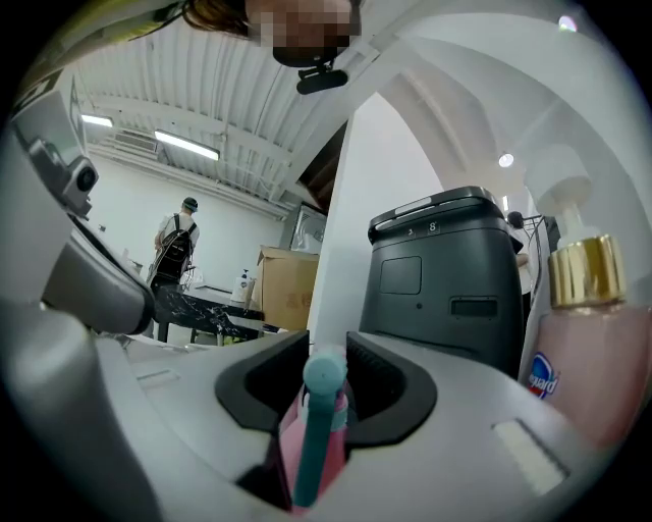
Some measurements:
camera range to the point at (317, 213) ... 177 centimetres.
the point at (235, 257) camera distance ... 275 centimetres.
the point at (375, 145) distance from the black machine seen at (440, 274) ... 131 centimetres.
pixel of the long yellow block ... Can't see any long yellow block.
